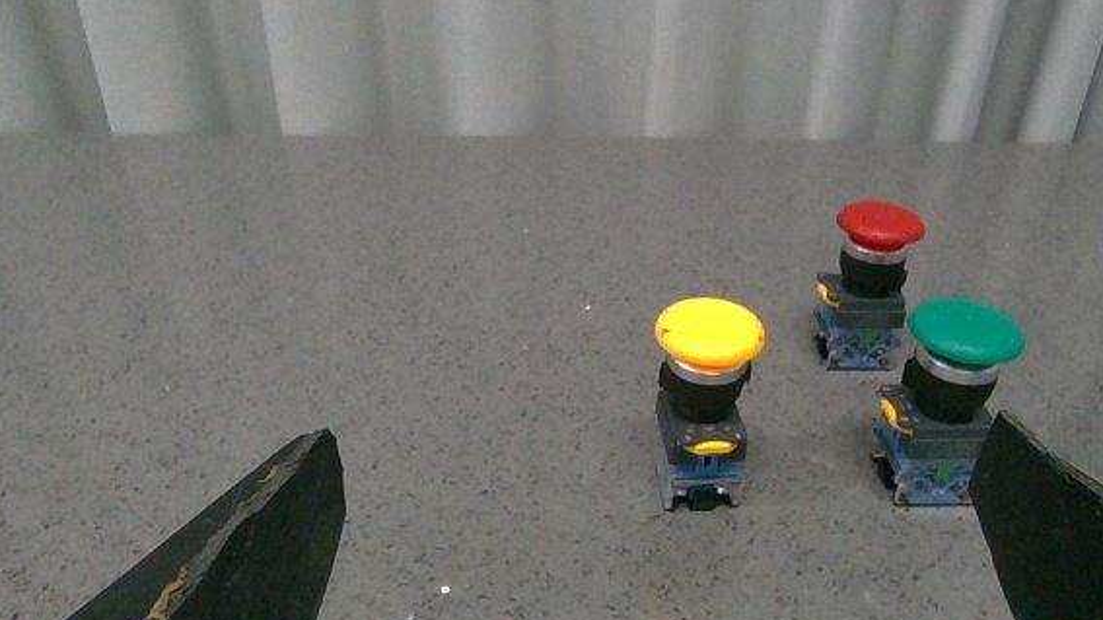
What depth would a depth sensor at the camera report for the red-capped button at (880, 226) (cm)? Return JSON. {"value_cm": 34.8}
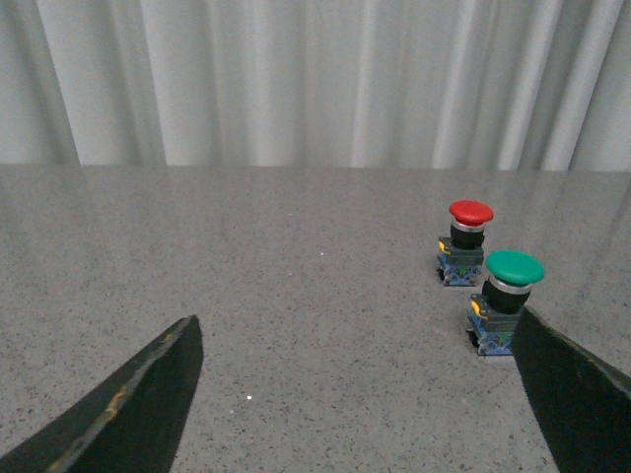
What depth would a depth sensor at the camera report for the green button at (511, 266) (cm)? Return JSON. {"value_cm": 27.2}
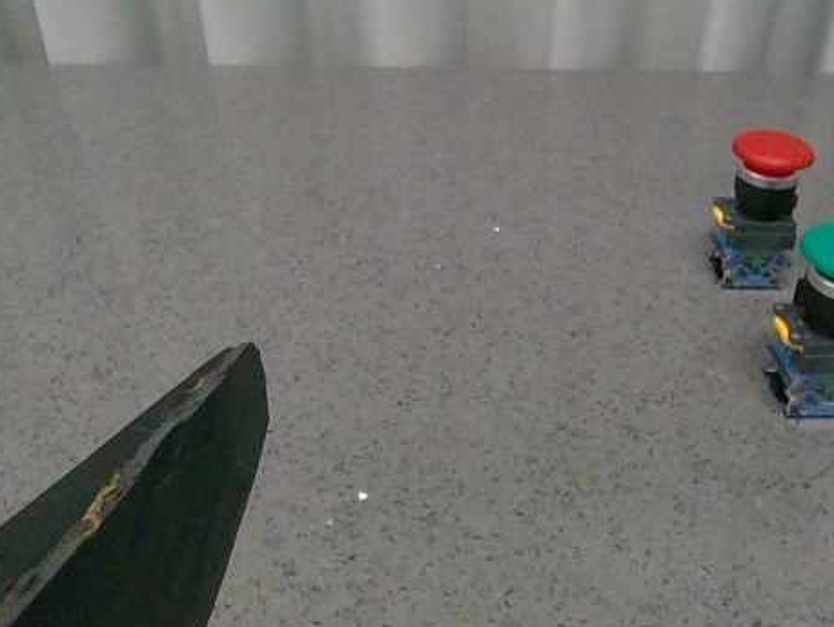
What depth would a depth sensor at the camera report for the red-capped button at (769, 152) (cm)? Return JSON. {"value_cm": 34.5}
